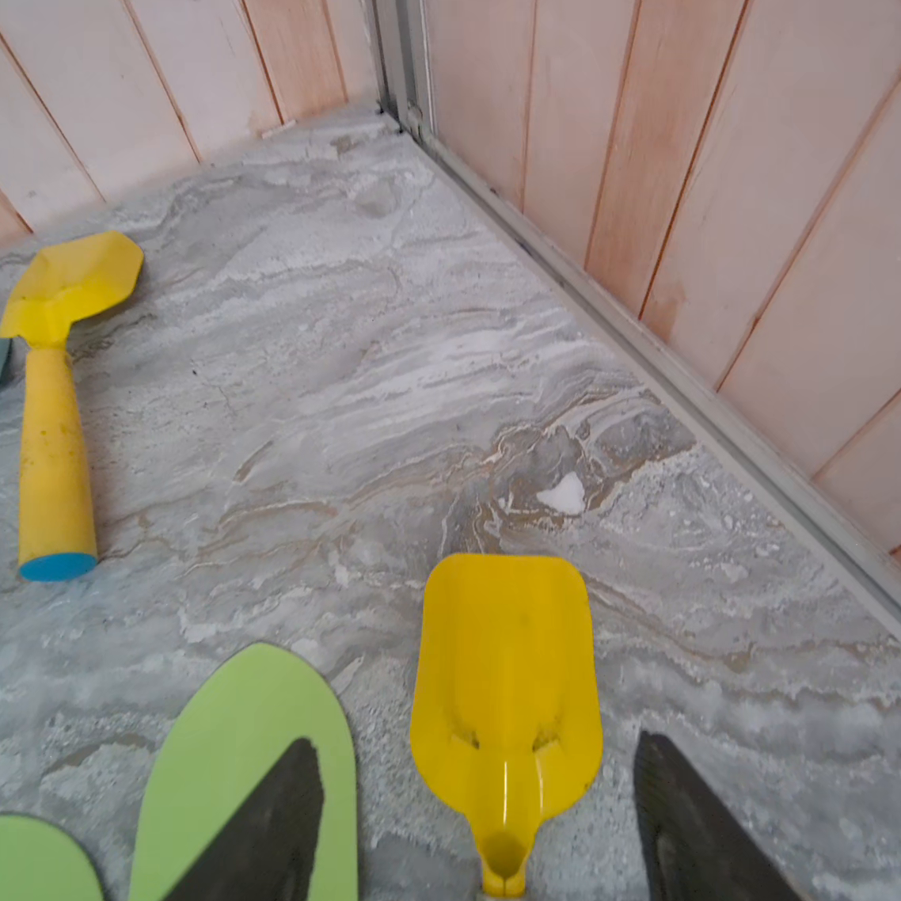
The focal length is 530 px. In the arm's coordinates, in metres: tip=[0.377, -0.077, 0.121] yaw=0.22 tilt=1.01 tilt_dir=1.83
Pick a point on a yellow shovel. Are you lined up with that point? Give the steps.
Yellow shovel: at (507, 687)
Where the gripper would land if lowered straight down: (500, 787)
Error right in the picture: about 0.003 m
Error up in the picture: about 0.027 m
Picture right, in the arm's axes = (cos(yaw), sin(yaw)) = (cos(0.22), sin(0.22)) = (0.976, 0.218)
Picture up, in the arm's axes = (-sin(yaw), cos(yaw)) = (-0.218, 0.976)
Move = error right * picture right + error up * picture up = 0.003 * (0.976, 0.218) + 0.027 * (-0.218, 0.976) = (-0.003, 0.027) m
New position = tip + move = (0.377, -0.077) + (-0.003, 0.027) = (0.374, -0.050) m
Distance to move = sqrt((-0.003)^2 + 0.027^2) = 0.027 m
Lined up (within 0.02 m)? 0.027 >= 0.02, so no
